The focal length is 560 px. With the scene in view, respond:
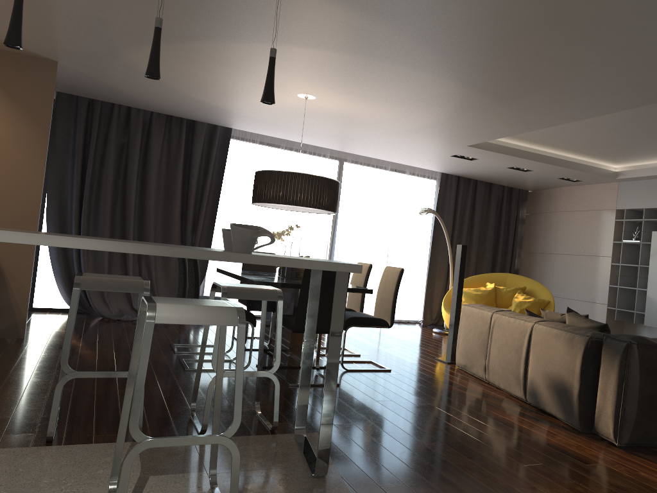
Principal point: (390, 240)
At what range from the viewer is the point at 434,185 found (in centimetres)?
959

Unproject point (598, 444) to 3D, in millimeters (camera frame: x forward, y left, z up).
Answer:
(3607, -1330, -1301)

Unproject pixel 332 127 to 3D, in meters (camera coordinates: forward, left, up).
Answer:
(6.63, 0.69, 1.33)

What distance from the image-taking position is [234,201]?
7813mm

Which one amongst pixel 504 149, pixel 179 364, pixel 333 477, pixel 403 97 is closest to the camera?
pixel 333 477

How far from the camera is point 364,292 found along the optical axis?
4858mm

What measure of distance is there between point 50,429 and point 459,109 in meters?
4.06

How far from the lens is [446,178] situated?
9341 mm

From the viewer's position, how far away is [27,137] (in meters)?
5.00

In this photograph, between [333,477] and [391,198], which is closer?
[333,477]

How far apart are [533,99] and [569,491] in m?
3.16

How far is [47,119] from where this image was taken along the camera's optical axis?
5064 millimetres

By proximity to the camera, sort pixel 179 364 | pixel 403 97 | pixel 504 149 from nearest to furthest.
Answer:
pixel 179 364 → pixel 403 97 → pixel 504 149

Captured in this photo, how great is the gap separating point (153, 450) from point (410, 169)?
7.15 m

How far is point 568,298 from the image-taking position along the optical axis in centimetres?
890

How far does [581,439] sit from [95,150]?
20.0 feet

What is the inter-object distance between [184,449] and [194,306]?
43.8 inches

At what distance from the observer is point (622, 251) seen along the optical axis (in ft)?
26.5

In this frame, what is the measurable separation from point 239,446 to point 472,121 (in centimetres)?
393

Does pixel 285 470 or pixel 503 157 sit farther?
pixel 503 157

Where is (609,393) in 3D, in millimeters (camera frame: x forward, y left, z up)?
(3625, -1403, -978)

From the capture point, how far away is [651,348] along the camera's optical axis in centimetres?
360
